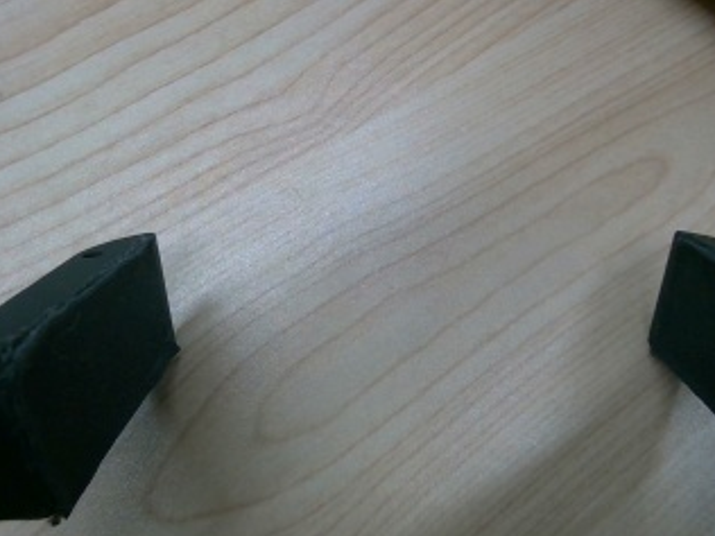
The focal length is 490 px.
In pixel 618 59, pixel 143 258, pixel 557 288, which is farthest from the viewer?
pixel 618 59

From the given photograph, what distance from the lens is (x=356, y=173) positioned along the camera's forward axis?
0.112 meters

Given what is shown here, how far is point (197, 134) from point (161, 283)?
0.154ft

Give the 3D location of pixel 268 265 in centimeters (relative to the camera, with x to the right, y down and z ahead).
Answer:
(-1.9, 0.0, 10.4)

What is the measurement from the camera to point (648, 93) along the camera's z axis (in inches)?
4.65

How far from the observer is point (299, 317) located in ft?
0.328

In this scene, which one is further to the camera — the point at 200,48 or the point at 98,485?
the point at 200,48

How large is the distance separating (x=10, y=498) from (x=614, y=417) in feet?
0.310

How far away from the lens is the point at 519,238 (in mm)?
105

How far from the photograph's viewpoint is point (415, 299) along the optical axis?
100 mm

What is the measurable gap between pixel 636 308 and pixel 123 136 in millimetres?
120

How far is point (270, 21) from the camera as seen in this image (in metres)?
0.128

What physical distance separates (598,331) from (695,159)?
51mm

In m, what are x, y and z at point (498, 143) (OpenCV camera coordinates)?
(0.033, -0.029, 0.114)

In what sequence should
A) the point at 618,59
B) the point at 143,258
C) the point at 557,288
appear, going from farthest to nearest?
the point at 618,59 > the point at 557,288 > the point at 143,258

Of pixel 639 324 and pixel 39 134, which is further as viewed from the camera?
pixel 39 134

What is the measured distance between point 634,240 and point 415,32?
0.075 m

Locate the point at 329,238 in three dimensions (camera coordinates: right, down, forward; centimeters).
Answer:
(-0.6, -0.6, 10.6)

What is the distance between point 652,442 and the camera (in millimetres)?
88

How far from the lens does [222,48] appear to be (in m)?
0.125

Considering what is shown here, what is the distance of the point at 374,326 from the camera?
0.099m

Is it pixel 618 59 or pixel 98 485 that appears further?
pixel 618 59
